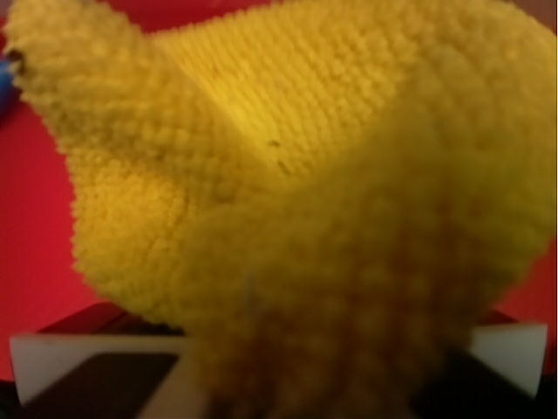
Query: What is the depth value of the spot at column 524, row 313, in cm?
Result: In camera coordinates, the spot at column 524, row 313 has a depth of 13.2 cm.
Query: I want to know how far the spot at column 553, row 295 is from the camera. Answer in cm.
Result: The spot at column 553, row 295 lies at roughly 13.1 cm from the camera.
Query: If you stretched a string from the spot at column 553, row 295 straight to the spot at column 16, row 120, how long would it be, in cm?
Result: In the real scene, the spot at column 553, row 295 and the spot at column 16, row 120 are separated by 29.7 cm, point to point.
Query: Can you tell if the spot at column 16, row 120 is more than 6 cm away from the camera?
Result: yes
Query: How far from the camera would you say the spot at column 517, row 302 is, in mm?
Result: The depth of the spot at column 517, row 302 is 132 mm.
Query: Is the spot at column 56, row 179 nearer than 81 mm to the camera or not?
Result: no
